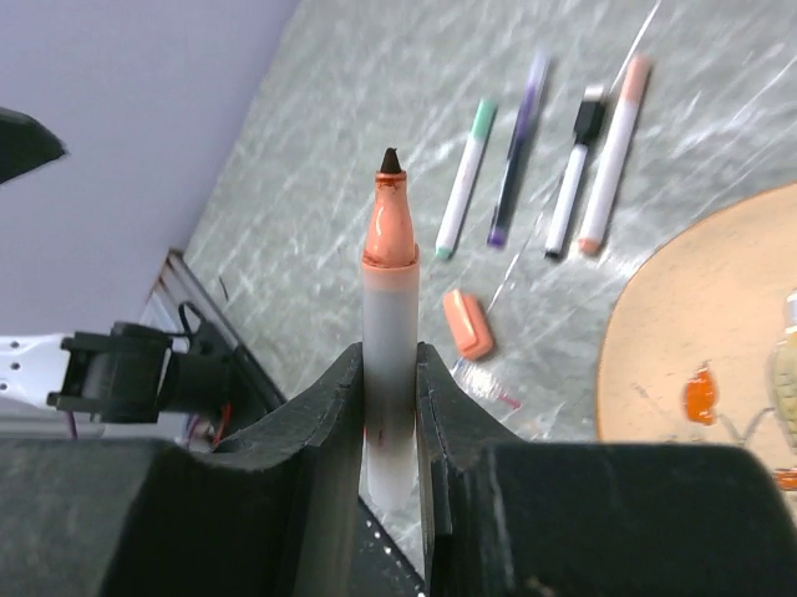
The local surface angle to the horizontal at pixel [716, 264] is 27 degrees.
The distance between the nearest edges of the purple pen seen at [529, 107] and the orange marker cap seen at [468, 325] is 36 mm.
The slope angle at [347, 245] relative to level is 0 degrees.
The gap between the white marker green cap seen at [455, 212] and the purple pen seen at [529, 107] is 30 mm.
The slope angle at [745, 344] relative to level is 3 degrees.
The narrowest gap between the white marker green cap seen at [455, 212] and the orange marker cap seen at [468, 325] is 38 mm.
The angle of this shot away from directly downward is 45 degrees.
